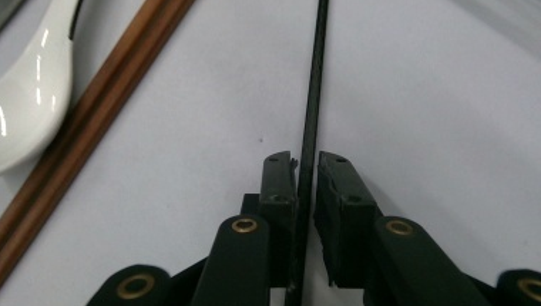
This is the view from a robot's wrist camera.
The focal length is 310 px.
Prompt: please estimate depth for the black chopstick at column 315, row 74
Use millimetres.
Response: 129 mm

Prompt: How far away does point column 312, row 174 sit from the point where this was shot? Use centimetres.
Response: 9.7 cm

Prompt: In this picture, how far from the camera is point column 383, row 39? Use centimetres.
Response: 13.3 cm

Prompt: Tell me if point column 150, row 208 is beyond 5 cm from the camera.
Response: Yes

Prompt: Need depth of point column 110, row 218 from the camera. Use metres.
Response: 0.117 m

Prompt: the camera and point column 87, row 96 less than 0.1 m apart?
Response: No

